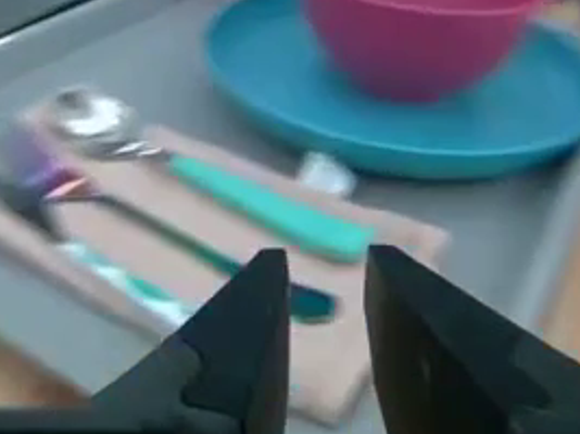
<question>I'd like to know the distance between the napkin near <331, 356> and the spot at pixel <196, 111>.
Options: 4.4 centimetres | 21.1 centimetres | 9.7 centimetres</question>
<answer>21.1 centimetres</answer>
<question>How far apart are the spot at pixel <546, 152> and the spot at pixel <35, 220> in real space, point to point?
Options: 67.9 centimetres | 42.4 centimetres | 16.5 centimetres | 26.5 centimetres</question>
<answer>26.5 centimetres</answer>
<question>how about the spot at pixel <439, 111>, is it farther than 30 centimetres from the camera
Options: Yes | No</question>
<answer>Yes</answer>
